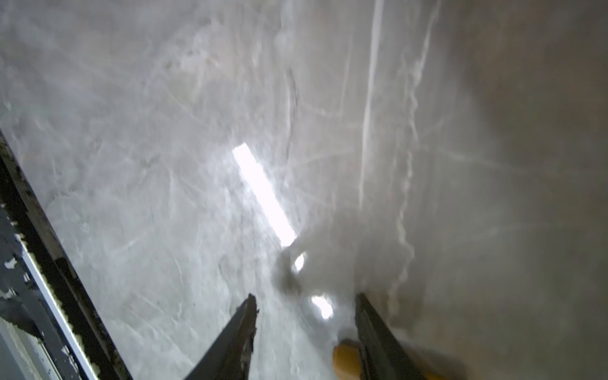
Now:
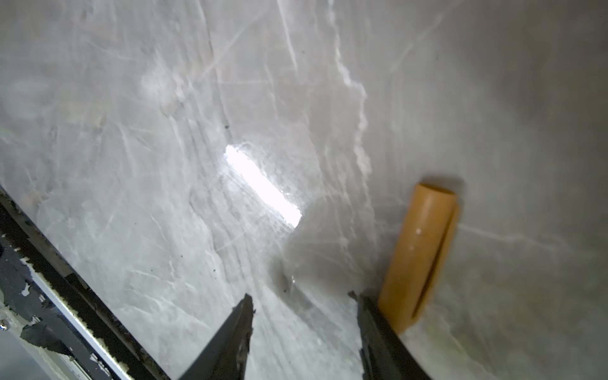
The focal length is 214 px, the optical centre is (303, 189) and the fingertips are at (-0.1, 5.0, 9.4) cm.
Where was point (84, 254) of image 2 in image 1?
[90, 259]
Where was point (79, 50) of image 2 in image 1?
[151, 89]
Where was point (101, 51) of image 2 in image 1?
[174, 102]
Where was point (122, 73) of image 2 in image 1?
[190, 131]
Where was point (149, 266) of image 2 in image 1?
[157, 299]
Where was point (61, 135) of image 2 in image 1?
[104, 150]
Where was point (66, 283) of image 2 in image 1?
[57, 270]
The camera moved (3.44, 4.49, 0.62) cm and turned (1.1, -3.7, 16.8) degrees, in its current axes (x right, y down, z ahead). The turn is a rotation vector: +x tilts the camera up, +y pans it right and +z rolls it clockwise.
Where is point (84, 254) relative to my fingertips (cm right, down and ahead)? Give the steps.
Same point in image 1: (90, 259)
Lens distortion: small
Corrected for the turn = (90, 259) rotated by (-1.1, 3.7, -16.8) degrees = (142, 314)
Parallax in y = 314 - 254 = 60 px
Pixels from centre = 314 - 189 = 125 px
Depth = (focal length * move down - pixels from centre * move ahead) / parallax = (214 * 4.49 - 125 * 0.62) / 60 = (960.86 - 77.5) / 60 = 883.36 / 60 = 14.7 cm
Right of the camera: about -15.1 cm
Down from the camera: about 4.2 cm
From the fingertips = (right, down, depth) - fingertips = (-15.1, 4.2, 14.7) - (-0.1, 5.0, 9.4) = (-15.0, -0.8, 5.3) cm
Between the fingers? no
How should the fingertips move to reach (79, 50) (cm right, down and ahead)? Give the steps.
Same point in image 1: (151, 89)
Lens distortion: small
Corrected for the turn = (151, 89) rotated by (-1.1, 3.7, -16.8) degrees = (151, 142)
Parallax in y = 142 - 50 = 92 px
Pixels from centre = 142 - 189 = -47 px
Depth = (focal length * move down - pixels from centre * move ahead) / parallax = (214 * 4.49 - (-47) * 0.62) / 92 = (960.86 - (-29.14)) / 92 = 990 / 92 = 10.8 cm
Right of the camera: about -11.4 cm
Down from the camera: about -6.6 cm
From the fingertips = (right, down, depth) - fingertips = (-11.4, -6.6, 10.8) - (-0.1, 5.0, 9.4) = (-11.3, -11.6, 1.4) cm
Between the fingers? no
